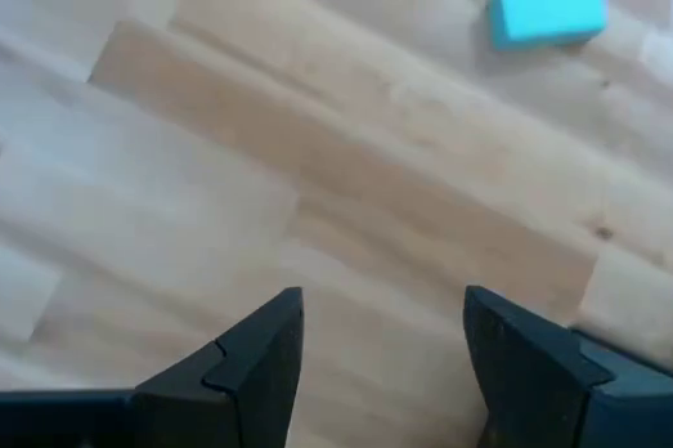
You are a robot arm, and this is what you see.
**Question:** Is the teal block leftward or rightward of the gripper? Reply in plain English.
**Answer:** The side of the gripper that the teal block is on is the right.

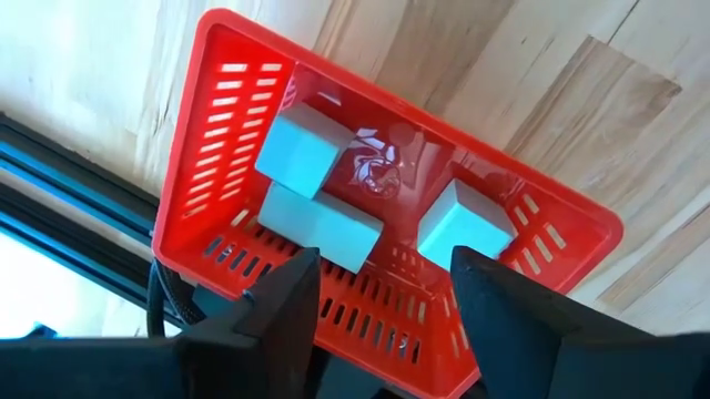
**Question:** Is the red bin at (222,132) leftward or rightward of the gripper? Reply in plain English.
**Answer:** The side of the gripper that the red bin at (222,132) is on is the left.

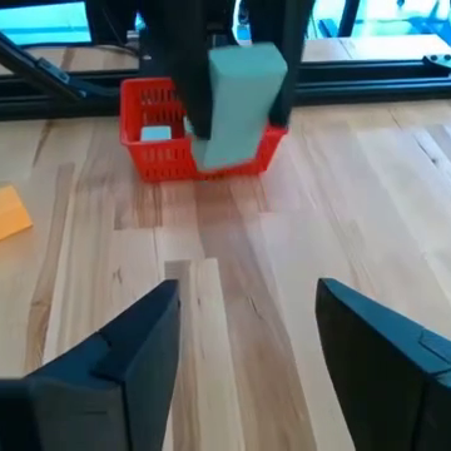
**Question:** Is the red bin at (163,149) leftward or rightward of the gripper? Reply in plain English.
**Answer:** The side of the gripper that the red bin at (163,149) is on is the left.

